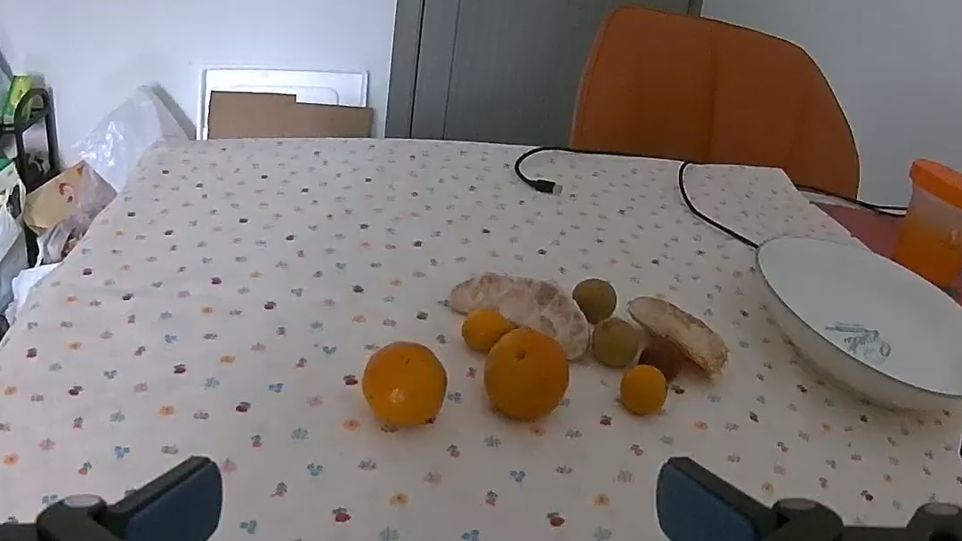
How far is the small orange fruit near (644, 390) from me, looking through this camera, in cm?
32.2 cm

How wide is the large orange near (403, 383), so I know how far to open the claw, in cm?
3.8 cm

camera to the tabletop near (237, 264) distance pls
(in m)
0.412 m

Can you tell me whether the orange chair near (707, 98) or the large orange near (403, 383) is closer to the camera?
the large orange

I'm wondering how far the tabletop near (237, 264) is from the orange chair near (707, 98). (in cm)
74.0 cm

